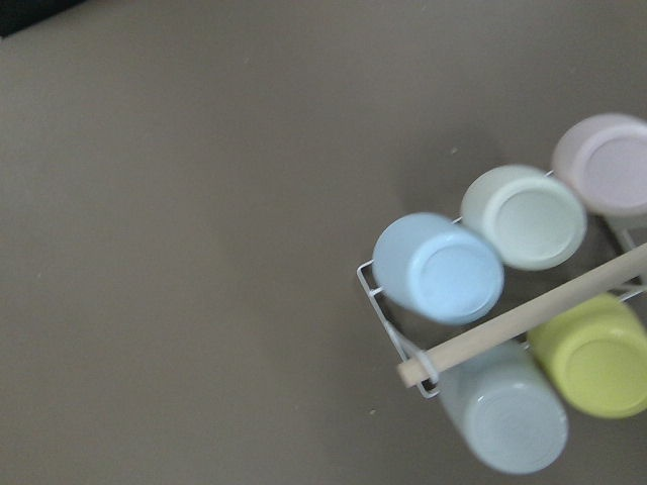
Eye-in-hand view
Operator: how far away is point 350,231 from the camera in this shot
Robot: 17.2 in
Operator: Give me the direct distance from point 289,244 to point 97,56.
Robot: 10.4 in
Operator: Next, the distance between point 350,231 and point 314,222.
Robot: 1.3 in
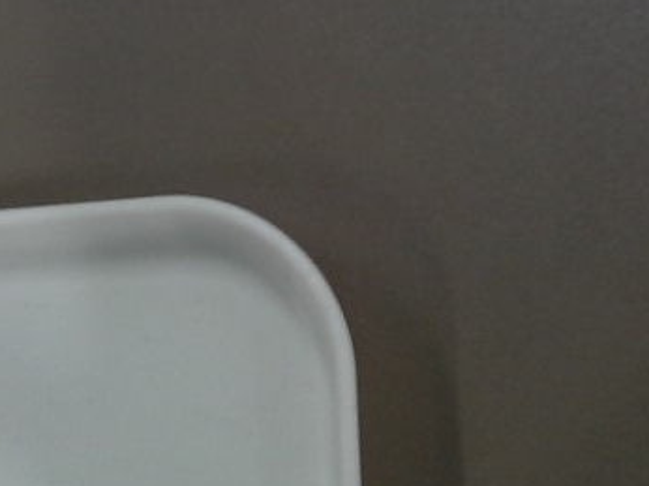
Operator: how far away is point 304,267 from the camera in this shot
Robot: 6.4 in
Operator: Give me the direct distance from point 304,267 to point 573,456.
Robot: 2.4 in
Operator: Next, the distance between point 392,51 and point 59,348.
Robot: 3.6 in
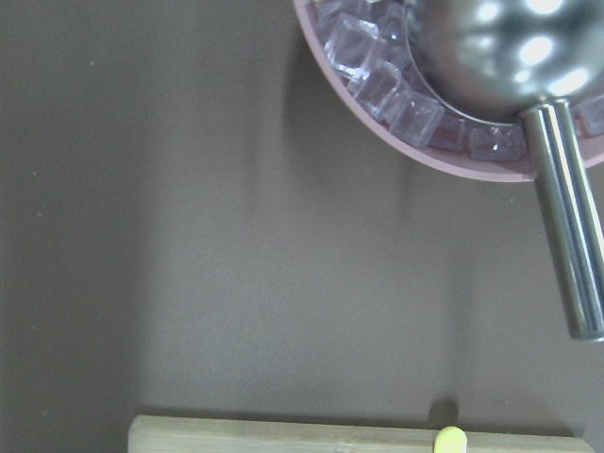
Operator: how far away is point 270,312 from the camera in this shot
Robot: 11.7 in
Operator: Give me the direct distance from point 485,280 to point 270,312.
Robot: 6.0 in
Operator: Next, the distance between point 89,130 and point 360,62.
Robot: 6.7 in
